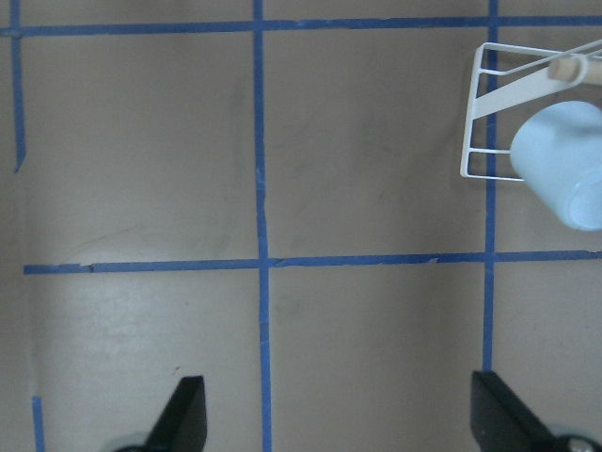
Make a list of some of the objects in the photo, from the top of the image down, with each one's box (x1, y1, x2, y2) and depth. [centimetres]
- white wire rack: [460, 40, 602, 181]; 27.8 cm
- light blue cup: [511, 101, 602, 231]; 32.1 cm

